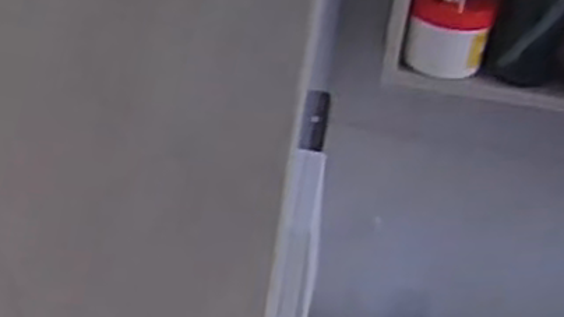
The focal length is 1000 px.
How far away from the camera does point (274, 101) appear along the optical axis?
0.38 m

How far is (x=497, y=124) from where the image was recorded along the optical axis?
1.20 meters

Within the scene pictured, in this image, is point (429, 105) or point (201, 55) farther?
point (429, 105)

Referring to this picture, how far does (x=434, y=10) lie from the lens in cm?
96.7

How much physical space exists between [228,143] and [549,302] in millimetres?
984

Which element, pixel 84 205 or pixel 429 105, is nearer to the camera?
pixel 84 205

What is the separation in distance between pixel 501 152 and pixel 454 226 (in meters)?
0.13

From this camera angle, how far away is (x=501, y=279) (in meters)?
1.30

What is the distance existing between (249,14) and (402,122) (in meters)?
0.88

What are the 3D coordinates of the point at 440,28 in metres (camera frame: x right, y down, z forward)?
(0.151, -0.124, 0.972)

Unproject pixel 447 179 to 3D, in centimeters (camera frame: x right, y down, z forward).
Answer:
(20.6, 2.6, 126.7)

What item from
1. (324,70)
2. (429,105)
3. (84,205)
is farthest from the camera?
(429,105)

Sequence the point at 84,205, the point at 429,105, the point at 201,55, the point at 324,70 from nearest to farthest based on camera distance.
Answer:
the point at 201,55
the point at 84,205
the point at 324,70
the point at 429,105

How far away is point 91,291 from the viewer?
43.3 centimetres

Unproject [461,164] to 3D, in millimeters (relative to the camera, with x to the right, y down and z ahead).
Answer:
(221, 7, 1251)

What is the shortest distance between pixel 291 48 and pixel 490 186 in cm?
93.1

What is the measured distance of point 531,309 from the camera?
4.257ft

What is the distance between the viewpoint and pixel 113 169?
403 mm

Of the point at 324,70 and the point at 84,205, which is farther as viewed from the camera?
the point at 324,70

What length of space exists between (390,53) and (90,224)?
0.62 meters

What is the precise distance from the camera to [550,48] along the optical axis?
3.237 ft

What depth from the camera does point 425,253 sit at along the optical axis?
4.384 ft

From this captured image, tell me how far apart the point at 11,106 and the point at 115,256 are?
3.05 inches
